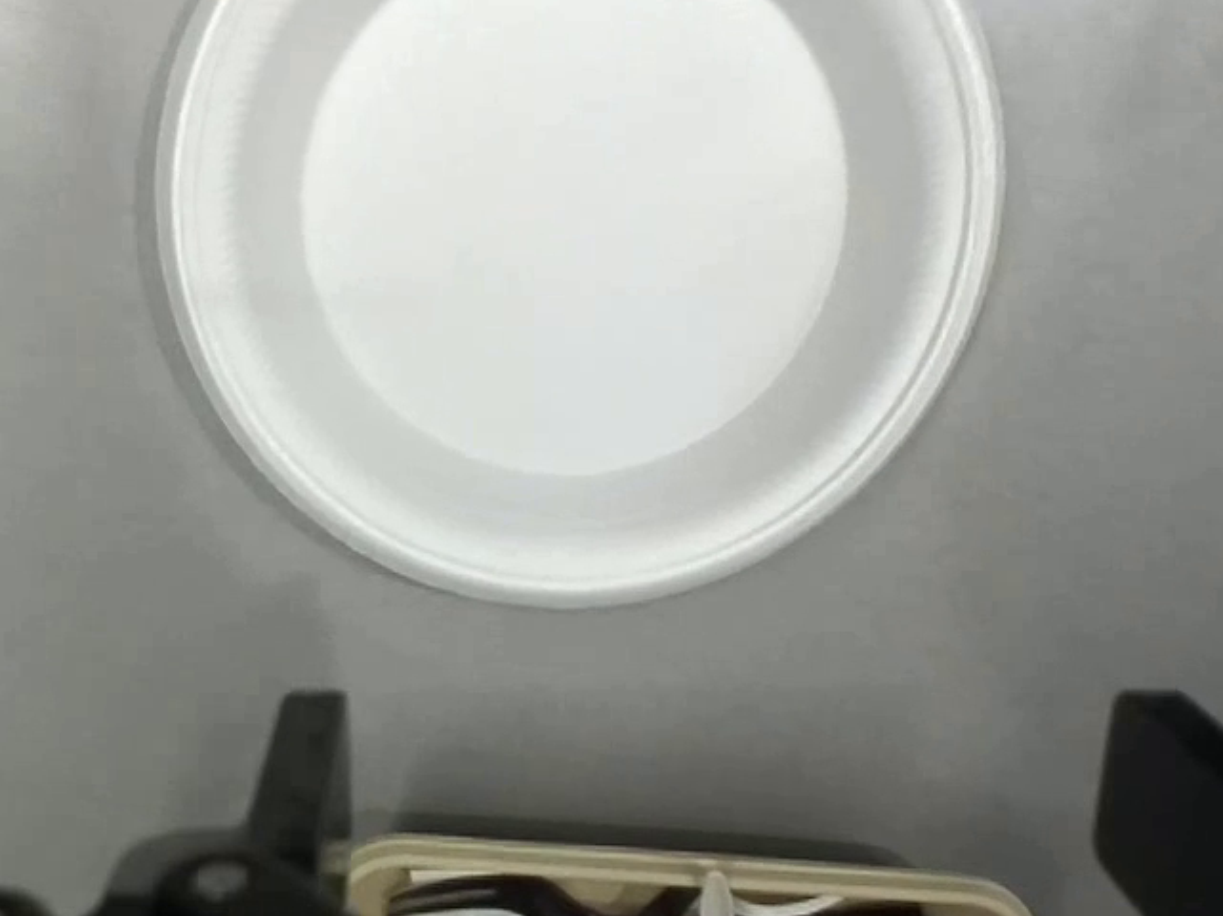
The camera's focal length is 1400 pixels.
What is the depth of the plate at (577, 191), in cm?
38.2
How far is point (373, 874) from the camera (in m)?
0.43
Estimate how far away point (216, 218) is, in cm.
38.8
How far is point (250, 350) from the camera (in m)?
0.40
